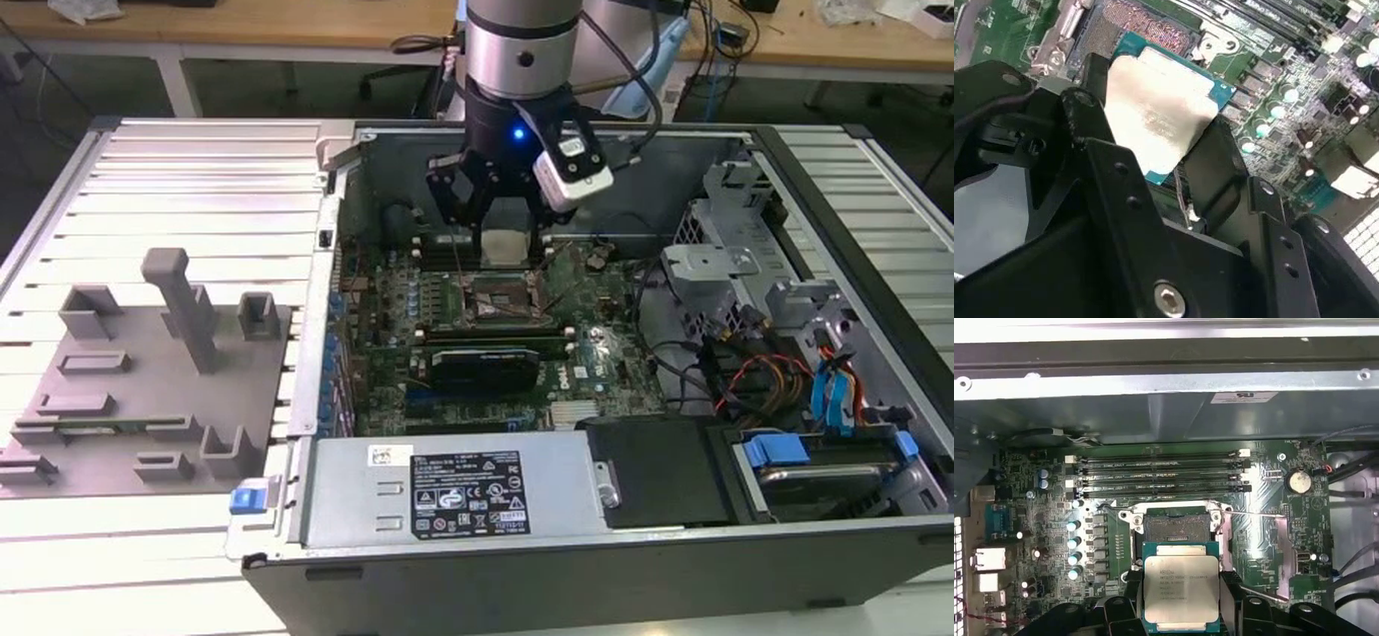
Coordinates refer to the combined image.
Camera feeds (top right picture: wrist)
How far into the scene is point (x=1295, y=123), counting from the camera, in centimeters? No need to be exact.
25 cm.
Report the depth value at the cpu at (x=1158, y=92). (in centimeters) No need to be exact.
14 cm.
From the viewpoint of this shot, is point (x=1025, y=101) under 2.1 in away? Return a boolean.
False
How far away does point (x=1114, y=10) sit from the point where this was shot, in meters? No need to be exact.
0.20 m.
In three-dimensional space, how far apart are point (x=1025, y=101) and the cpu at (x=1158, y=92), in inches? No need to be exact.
2 in.
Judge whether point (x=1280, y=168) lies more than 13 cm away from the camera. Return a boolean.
True
